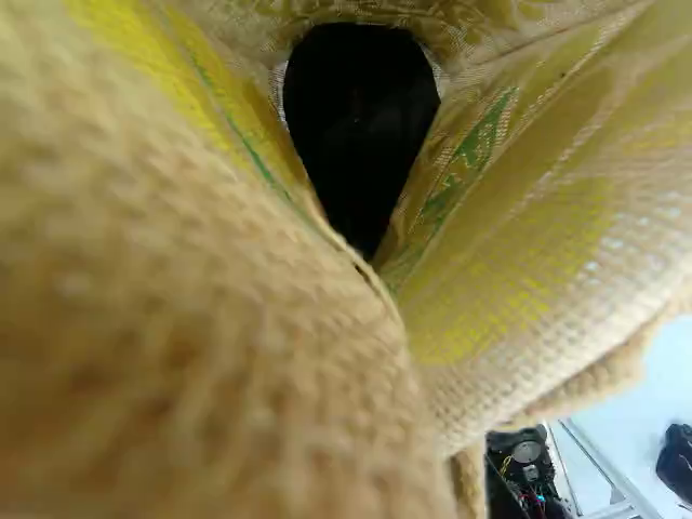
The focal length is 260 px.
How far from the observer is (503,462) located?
50.9 centimetres

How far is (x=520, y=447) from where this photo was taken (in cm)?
50.9

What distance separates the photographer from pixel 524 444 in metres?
0.510

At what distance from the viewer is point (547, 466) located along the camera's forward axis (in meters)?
0.524
